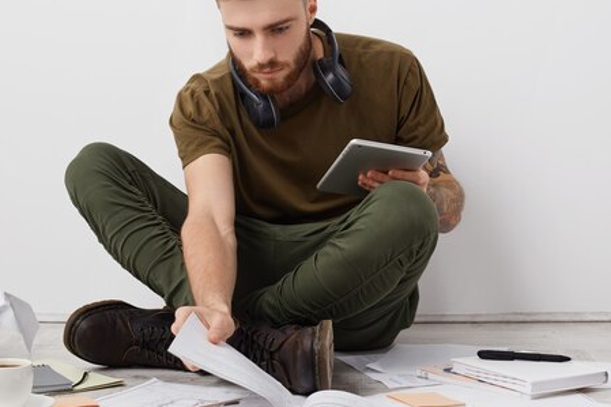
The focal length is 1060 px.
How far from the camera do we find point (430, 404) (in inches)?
71.9

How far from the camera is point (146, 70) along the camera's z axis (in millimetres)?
2998

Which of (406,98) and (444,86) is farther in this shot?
(444,86)

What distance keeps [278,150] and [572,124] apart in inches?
39.0

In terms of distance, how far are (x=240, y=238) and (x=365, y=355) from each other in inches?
15.1

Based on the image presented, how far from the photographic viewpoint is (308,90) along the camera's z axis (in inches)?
91.5

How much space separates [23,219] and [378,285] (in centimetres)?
137

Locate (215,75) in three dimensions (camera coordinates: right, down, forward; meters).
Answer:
(-0.20, -0.29, 2.37)

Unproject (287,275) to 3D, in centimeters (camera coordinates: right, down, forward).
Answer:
(-4, 15, 216)

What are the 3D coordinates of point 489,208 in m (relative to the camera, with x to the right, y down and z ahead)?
(0.51, 0.01, 2.97)

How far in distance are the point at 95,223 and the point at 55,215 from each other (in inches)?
32.8

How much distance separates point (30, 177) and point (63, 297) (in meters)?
0.36

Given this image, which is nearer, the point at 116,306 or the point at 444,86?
the point at 116,306

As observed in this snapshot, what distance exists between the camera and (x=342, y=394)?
162 centimetres

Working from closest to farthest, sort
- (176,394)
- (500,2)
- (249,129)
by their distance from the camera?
(176,394) < (249,129) < (500,2)

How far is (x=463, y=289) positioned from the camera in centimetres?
299

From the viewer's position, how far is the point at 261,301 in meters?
2.19

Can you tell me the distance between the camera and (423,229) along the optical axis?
79.2 inches

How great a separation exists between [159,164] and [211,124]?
742 millimetres

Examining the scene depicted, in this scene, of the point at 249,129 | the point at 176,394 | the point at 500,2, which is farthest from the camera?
the point at 500,2

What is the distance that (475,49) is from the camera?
293 centimetres

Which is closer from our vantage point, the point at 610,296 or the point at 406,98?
the point at 406,98

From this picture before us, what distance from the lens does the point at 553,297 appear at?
2.97 metres
